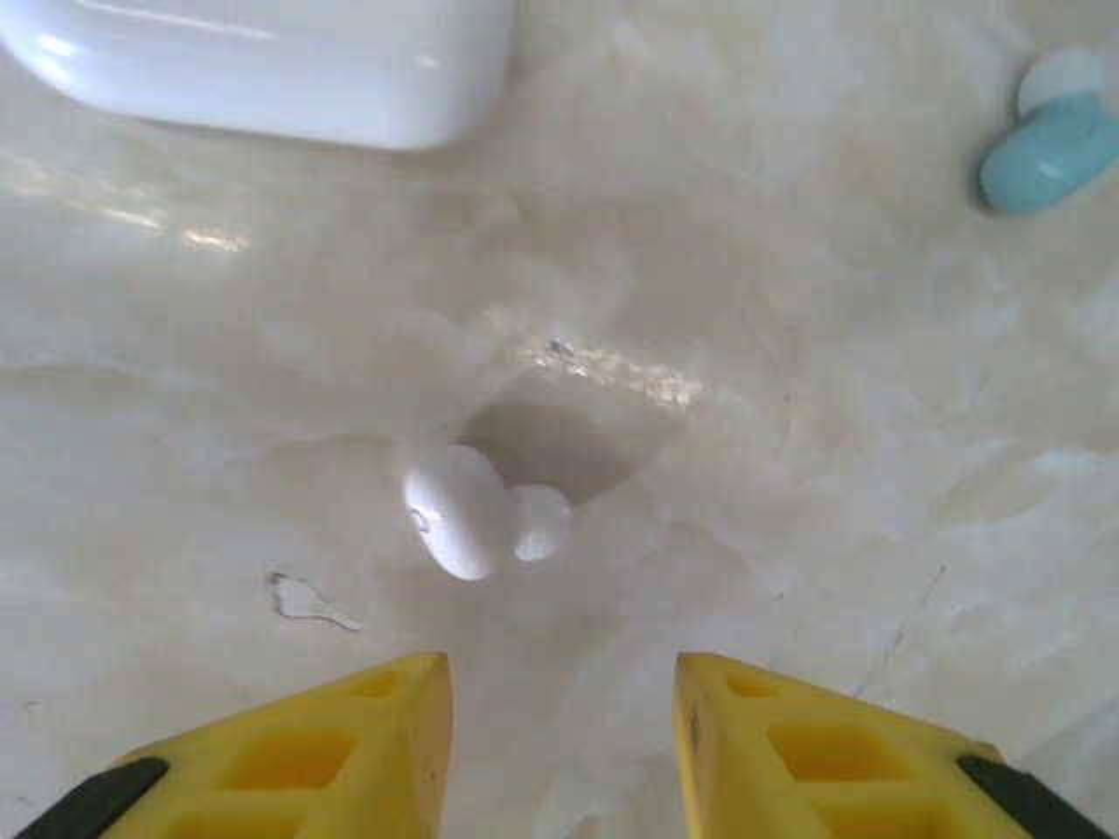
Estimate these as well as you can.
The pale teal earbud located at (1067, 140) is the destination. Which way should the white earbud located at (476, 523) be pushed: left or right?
Right
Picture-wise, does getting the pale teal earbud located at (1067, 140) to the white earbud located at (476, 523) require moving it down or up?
Down
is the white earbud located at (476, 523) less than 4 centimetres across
Yes
